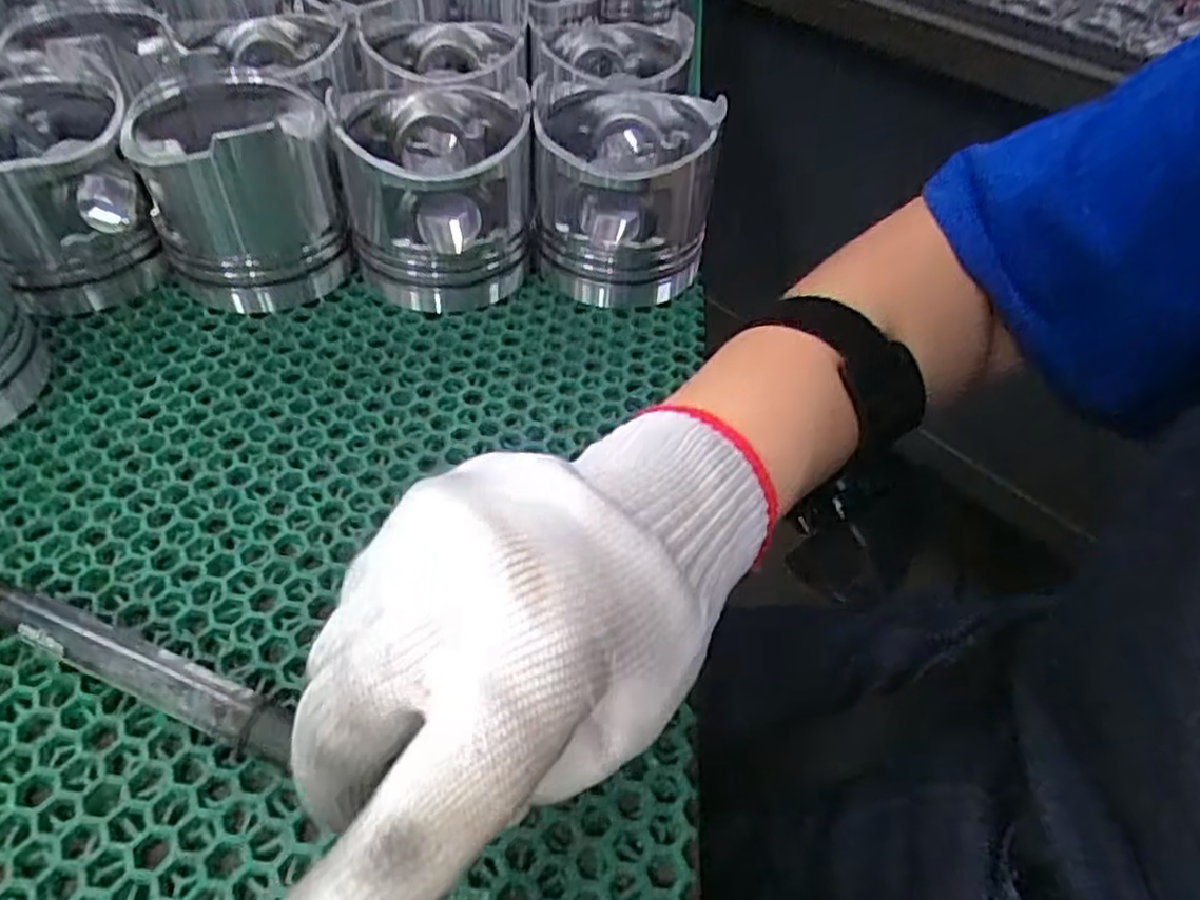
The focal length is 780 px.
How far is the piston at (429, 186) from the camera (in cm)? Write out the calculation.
Opposite edges: (429, 86), (429, 313)
Real size ≈ 11.5 cm
Size in pixels = 313 - 86 = 227 px
Depth = focal length * real size / size in pixels = 780 * 11.5 / 227 = 39.5 cm
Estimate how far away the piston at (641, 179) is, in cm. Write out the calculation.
Opposite edges: (629, 88), (629, 309)
Real size ≈ 11.5 cm
Size in pixels = 309 - 88 = 221 px
Depth = focal length * real size / size in pixels = 780 * 11.5 / 221 = 40.6 cm
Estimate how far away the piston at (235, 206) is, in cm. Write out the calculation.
Opposite edges: (235, 67), (237, 313)
Real size ≈ 12.1 cm
Size in pixels = sqrt((237 - 235)^2 + (313 - 67)^2) = 246 px
Depth = focal length * real size / size in pixels = 780 * 12.1 / 246 = 38.4 cm
